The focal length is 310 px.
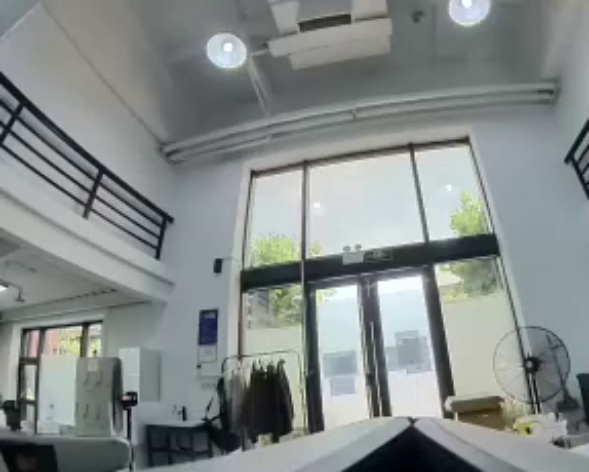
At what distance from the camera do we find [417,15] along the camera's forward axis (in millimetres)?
3750

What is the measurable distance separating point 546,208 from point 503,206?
576 millimetres

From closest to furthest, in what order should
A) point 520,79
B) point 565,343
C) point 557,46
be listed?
point 565,343
point 557,46
point 520,79

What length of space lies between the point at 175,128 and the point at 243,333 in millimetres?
3561

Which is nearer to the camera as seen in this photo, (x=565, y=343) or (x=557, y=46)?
(x=565, y=343)

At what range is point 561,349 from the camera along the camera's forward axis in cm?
226.2

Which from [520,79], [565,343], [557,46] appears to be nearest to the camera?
[565,343]

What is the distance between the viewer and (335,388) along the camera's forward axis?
3.436 metres

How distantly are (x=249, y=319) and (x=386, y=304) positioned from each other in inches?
72.82

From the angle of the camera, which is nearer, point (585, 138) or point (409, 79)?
point (585, 138)

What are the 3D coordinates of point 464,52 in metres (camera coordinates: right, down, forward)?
(2.435, -3.023, 4.080)

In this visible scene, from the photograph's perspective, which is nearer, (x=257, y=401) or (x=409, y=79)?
(x=257, y=401)

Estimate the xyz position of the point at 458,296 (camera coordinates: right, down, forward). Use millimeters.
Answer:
(1914, 721, 3292)

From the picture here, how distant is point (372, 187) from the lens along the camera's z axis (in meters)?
4.434

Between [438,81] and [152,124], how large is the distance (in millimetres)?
4465

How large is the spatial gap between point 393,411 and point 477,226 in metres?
2.586

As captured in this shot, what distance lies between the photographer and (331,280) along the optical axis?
401.2 cm

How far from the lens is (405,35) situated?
13.346 feet

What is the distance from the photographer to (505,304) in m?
2.996

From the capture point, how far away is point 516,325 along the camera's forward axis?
282.2 cm

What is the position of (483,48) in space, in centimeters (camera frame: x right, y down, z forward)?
(270.0, -310.7, 394.1)

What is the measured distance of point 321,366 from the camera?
3620 millimetres

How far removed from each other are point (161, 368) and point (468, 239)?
174.26 inches
